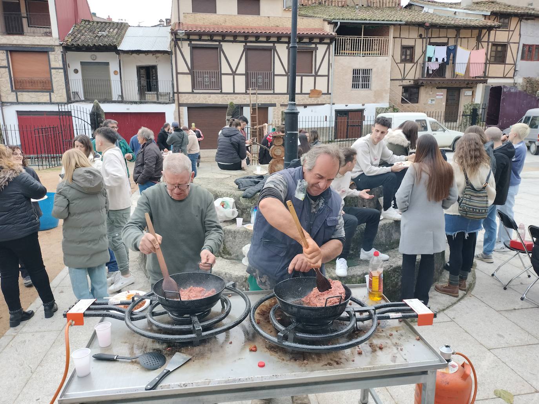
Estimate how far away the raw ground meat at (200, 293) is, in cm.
222.3
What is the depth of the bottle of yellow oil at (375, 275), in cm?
262.3
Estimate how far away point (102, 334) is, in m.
2.025
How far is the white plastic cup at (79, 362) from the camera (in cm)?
177.7
